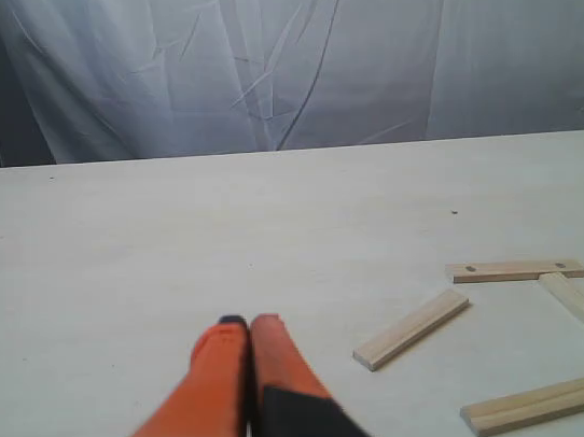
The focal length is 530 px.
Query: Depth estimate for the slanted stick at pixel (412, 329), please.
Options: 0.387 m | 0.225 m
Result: 0.387 m
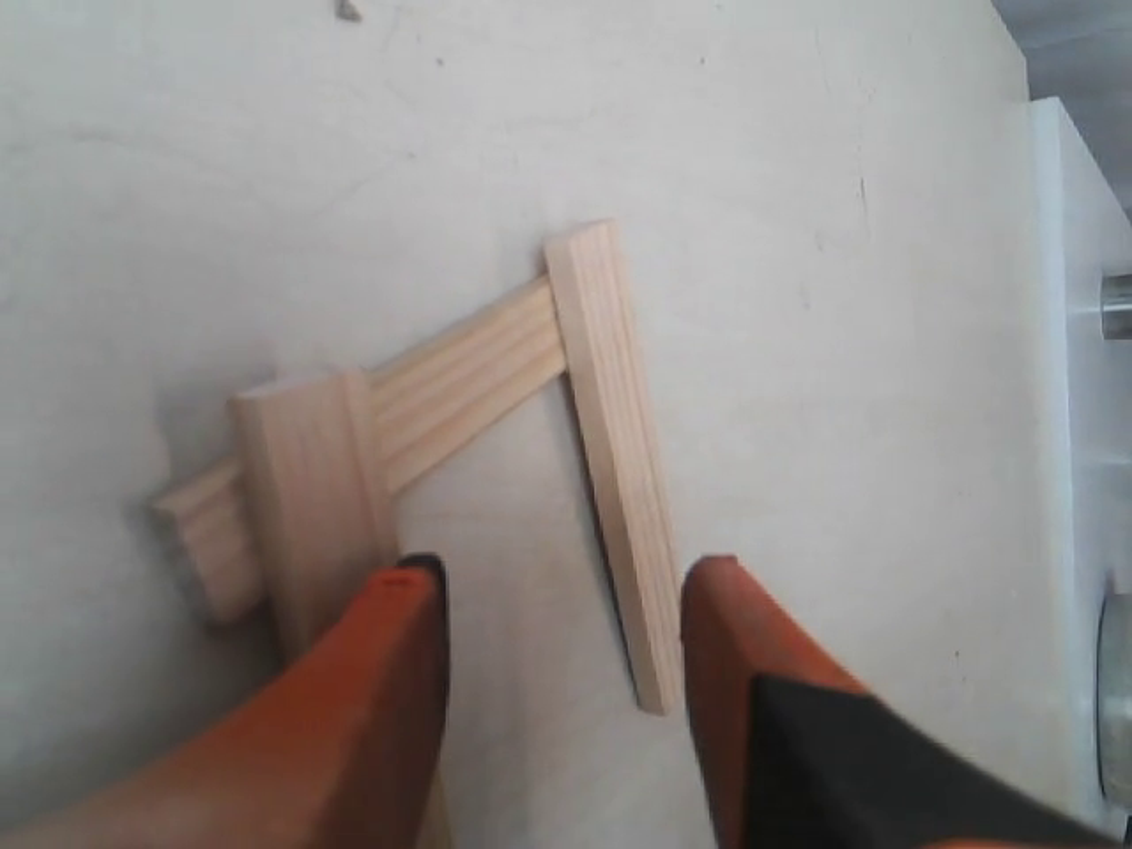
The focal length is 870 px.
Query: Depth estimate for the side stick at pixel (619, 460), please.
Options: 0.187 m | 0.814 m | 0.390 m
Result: 0.187 m
